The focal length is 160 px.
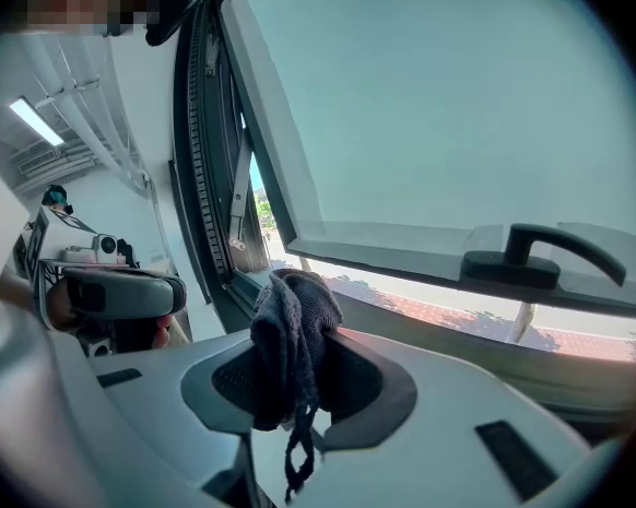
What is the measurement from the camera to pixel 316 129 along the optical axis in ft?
0.781

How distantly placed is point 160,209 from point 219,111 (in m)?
3.022

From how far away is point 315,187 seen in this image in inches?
11.78

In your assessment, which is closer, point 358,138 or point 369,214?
point 358,138

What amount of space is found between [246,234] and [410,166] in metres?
0.331

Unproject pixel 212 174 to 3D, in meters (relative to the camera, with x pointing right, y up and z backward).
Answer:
(-0.190, 0.145, -0.247)

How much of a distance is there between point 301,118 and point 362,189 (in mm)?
171

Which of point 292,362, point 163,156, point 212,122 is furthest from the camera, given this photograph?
point 163,156

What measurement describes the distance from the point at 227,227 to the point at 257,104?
0.277m

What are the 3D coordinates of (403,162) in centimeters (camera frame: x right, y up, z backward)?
(11.2, 11.7, -18.5)

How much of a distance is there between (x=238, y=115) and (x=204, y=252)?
30.9 cm

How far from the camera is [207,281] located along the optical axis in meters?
0.296

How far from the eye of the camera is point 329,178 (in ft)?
0.888

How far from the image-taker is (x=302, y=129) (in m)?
0.253

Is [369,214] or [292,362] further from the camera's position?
[369,214]

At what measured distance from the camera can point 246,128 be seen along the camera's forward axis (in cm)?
27.4

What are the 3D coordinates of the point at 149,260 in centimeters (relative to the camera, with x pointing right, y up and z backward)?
(-341.3, -16.3, -239.6)

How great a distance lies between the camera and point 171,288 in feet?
0.289

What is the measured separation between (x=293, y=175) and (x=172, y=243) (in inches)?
121.13

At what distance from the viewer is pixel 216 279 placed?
30.3 cm

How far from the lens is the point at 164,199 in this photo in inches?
75.95

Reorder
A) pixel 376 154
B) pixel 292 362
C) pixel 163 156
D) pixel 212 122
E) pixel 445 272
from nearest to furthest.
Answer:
pixel 292 362
pixel 445 272
pixel 376 154
pixel 212 122
pixel 163 156

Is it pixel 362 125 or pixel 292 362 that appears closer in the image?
pixel 292 362
